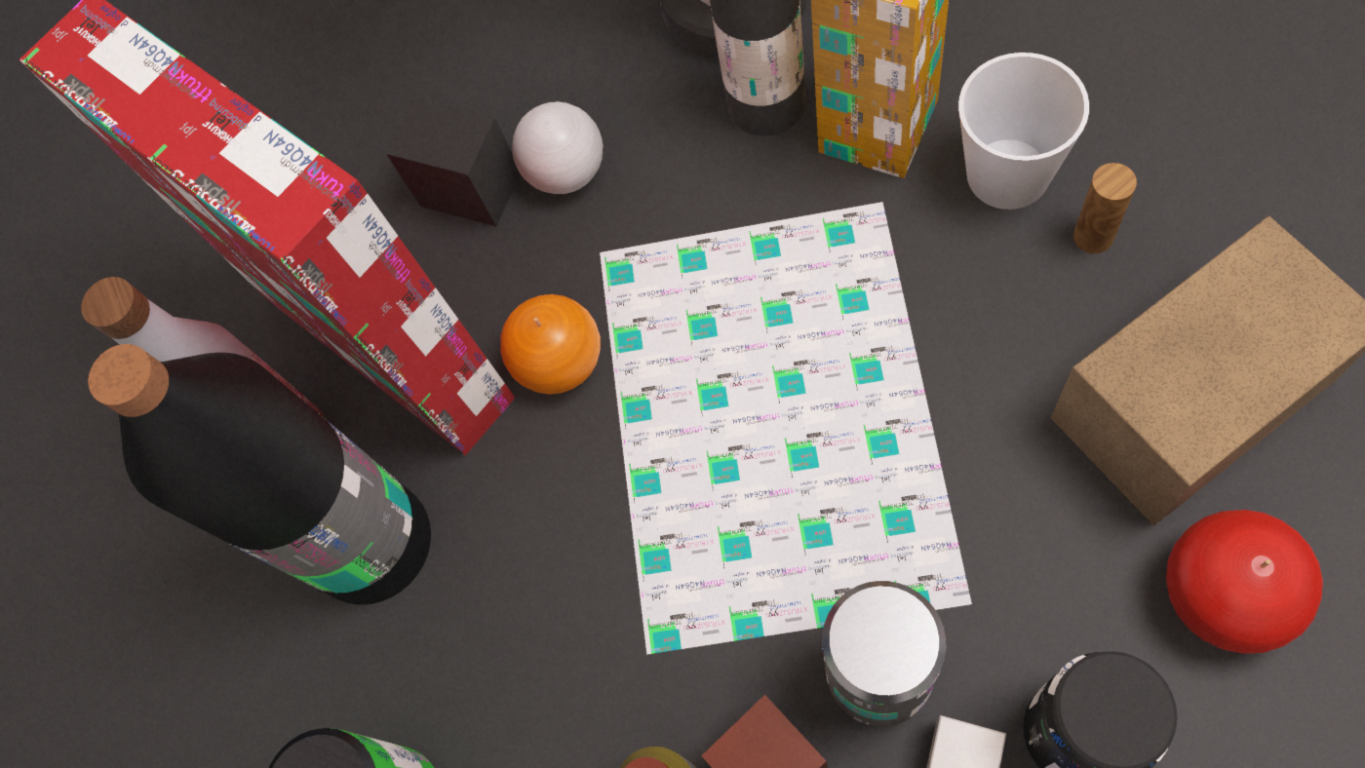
> What distance is the box near x=1212, y=368 from the camera at? Tell me briefly.
It's roughly 717 millimeters from the lens.
> Tell me the distance from the camera to the cylinder near x=1104, y=208. Tell me briefly.
That's 794 millimeters.
> How far is the can near x=882, y=652 away from the cylinder near x=1104, y=208? Tell me briefly.
I'd say 339 millimeters.
> Give me the range from the camera to the ball near x=557, y=147. Tell me briefly.
Maybe 868 millimeters.
> I want to know how far the ball near x=557, y=147 is from the box near x=1212, y=368. Tell me briefly.
About 457 millimeters.
> Which sits in front relative to the camera, the spot at x=887, y=529 or the can near x=882, y=652? Tell me briefly.
The can near x=882, y=652 is nearer the lens.
> Estimate the distance that separates the spot at x=394, y=380 and the spot at x=315, y=9. Tell me briefly.
Around 453 millimeters, point to point.
